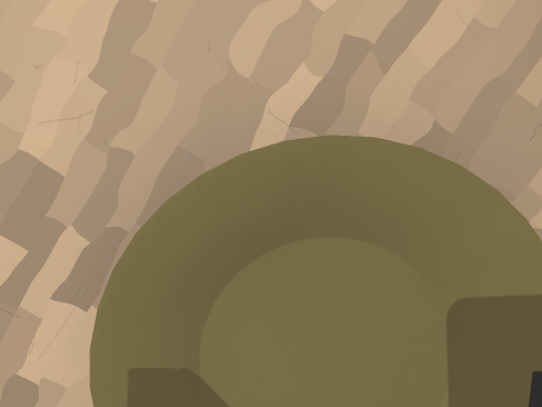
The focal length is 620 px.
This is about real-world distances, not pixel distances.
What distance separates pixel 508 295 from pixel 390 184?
0.166 feet

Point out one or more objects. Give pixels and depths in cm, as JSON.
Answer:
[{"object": "plate", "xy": [327, 324], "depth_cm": 20.1}]

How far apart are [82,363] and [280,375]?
6.6 cm

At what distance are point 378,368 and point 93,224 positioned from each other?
104mm

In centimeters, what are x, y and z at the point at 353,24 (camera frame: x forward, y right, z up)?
(18.9, 2.4, 5.3)

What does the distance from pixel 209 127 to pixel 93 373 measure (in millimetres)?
83

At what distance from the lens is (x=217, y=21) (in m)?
0.187

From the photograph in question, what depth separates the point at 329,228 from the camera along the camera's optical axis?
19.4 centimetres

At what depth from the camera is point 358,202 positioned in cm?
18.8

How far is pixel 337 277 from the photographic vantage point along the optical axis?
0.199 meters

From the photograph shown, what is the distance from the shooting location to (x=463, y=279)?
19.6 cm

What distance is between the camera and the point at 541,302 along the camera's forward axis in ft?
0.626

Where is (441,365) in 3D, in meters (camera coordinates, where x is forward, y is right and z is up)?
(0.206, 0.056, -0.053)

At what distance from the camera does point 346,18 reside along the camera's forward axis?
0.189 meters

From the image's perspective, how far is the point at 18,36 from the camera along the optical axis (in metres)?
0.185
